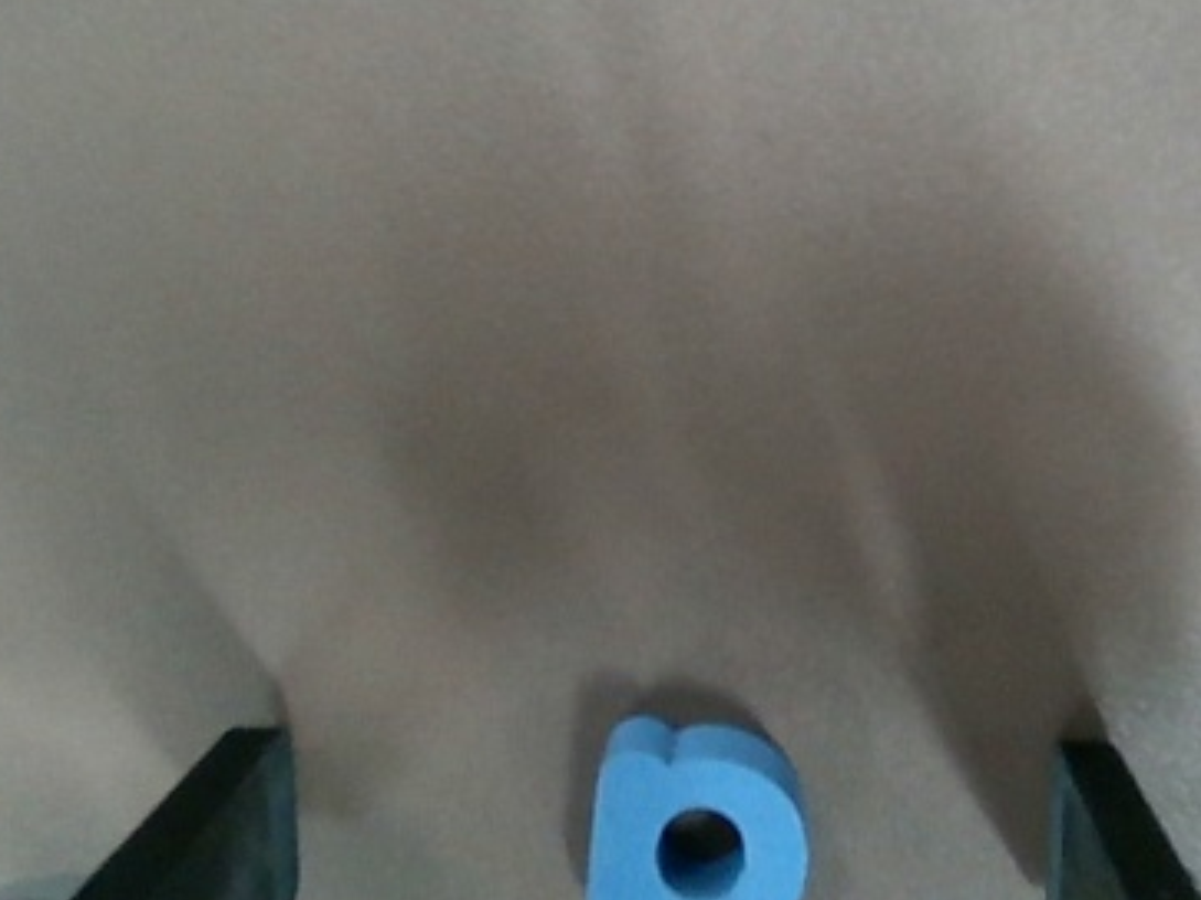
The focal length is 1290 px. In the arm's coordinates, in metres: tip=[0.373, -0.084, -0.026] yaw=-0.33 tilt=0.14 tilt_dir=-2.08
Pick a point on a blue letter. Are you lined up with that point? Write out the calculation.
Blue letter: pixel (696, 865)
Going straight down, the gripper lands at: (674, 800)
Gap right in the image ≈ 0.004 m
Gap up in the image ≈ 0.004 m
Image right, in the arm's axes = (cos(yaw), sin(yaw)) = (cos(-0.33), sin(-0.33)) = (0.946, -0.324)
Image up, in the arm's axes = (-sin(yaw), cos(yaw)) = (0.324, 0.946)
Move = gap right · image right + gap up · image up = 0.004 · (0.946, -0.324) + 0.004 · (0.324, 0.946) = (0.005, 0.002) m
Target = tip + move = (0.373, -0.084) + (0.005, 0.002) = (0.378, -0.082) m
Distance to move = √(0.005² + 0.002²) = 0.005 m
Lined up (within 0.02 m)? 0.005 < 0.02, so yes
